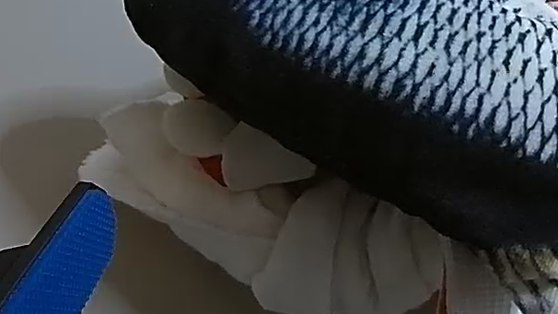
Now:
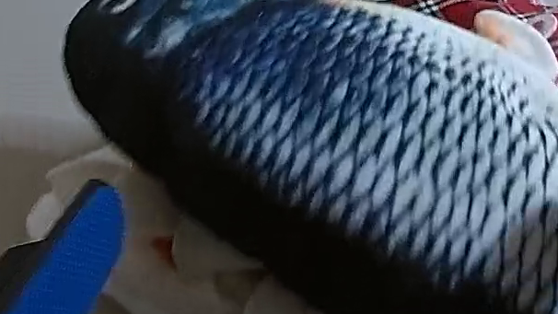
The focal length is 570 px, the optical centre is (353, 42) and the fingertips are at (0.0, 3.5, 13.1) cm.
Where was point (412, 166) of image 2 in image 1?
[429, 44]
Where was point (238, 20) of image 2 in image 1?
out of view
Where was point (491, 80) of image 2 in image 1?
out of view
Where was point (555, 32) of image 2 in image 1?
out of view
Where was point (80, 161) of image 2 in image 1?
[132, 104]
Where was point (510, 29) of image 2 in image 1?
out of view
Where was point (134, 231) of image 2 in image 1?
[182, 155]
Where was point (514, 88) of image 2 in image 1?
out of view
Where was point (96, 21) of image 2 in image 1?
out of view
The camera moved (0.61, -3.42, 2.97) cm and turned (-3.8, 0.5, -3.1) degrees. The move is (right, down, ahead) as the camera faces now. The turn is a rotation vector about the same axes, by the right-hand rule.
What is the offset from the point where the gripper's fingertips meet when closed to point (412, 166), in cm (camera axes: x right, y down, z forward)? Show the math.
Match in image 1: (429, 44)
Lens distortion: small
Without the rotation = (429, 44) rotated by (3.8, -0.5, 3.1) degrees = (425, 10)
Shift in y = 10 - 166 = -156 px
Pixels from centre = 10 - 42 = -32 px
Depth = (focal length * move down - pixels from centre * move ahead) / shift = (570 * (-3.42) - (-32) * 2.97) / (-156) = (-1949.4 - (-95.04)) / (-156) = -1854.36 / (-156) = 11.9 cm
Right of the camera = (x - centre x) * depth / focal length = (412 - 353) * 11.9 / 570 = 1.2 cm
Down from the camera = (y - centre y) * depth / focal length = (166 - 42) * 11.9 / 570 = 2.6 cm
Offset = (right, down, depth) - fingertips = (1.2, 2.6, 11.9) - (0.0, 3.5, 13.1) = (1.2, -0.9, -1.2) cm
Would closing now pinch that exact spot? maybe
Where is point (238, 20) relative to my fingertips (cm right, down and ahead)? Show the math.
Match in image 1: out of view, so can't triangulate
Depth: about 14.1 cm
Right of the camera = (x - centre x) * depth / focal length = (238 - 353) * 14.1 / 570 = -2.8 cm
Down from the camera = (y - centre y) * depth / focal length = (20 - 42) * 14.1 / 570 = -0.5 cm
Offset = (right, down, depth) - fingertips = (-2.8, -0.5, 14.1) - (0.0, 3.5, 13.1) = (-2.8, -4.0, 1.0) cm
Would closing now pinch that exact spot? no
